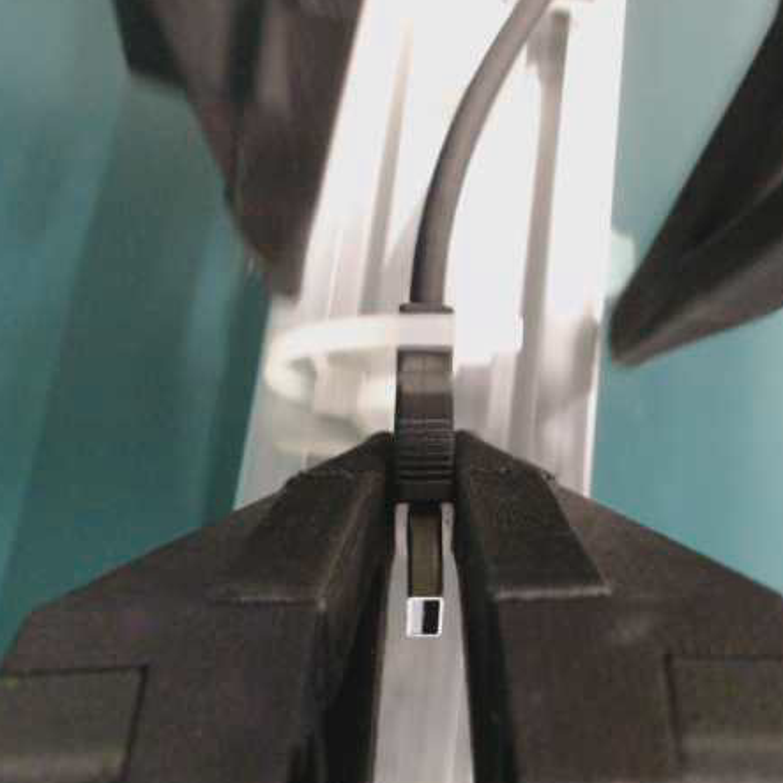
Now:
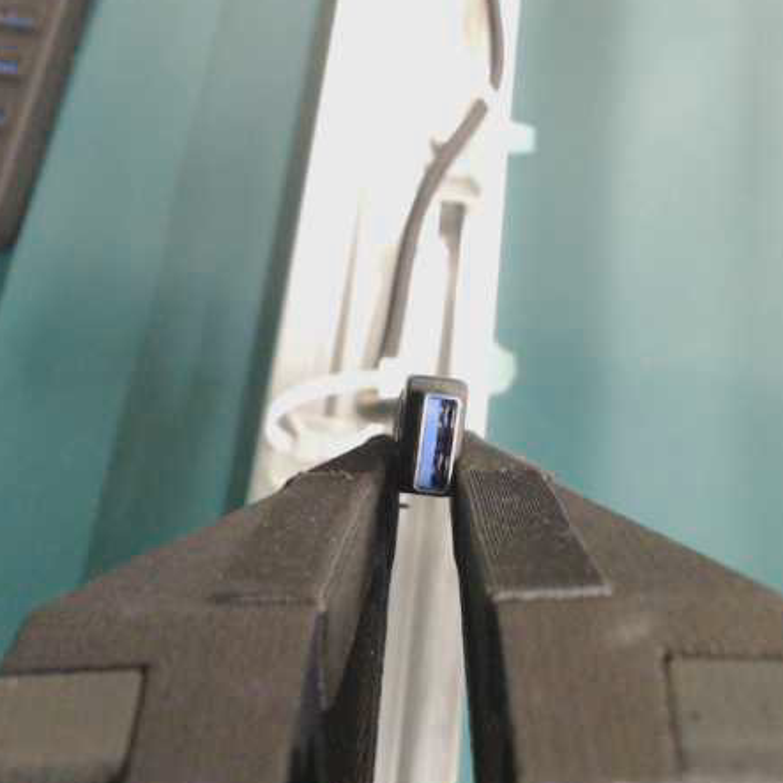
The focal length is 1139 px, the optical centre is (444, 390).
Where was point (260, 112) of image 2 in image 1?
out of view
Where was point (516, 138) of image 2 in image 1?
out of view
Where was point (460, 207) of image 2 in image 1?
[562, 19]
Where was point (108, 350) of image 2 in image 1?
[46, 236]
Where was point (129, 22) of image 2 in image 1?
out of view
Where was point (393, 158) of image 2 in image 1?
out of view
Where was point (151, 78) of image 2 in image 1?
out of view
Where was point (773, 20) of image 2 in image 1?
out of view
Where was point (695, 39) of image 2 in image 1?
out of view
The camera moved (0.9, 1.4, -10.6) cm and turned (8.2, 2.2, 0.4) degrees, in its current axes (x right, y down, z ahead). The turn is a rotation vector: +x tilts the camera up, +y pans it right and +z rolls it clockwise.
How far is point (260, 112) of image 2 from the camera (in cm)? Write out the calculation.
Match in image 1: out of view, so can't triangulate
Estimated depth: about 38.4 cm
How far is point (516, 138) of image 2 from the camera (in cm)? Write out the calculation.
Match in image 1: out of view, so can't triangulate
Estimated depth: about 39.3 cm
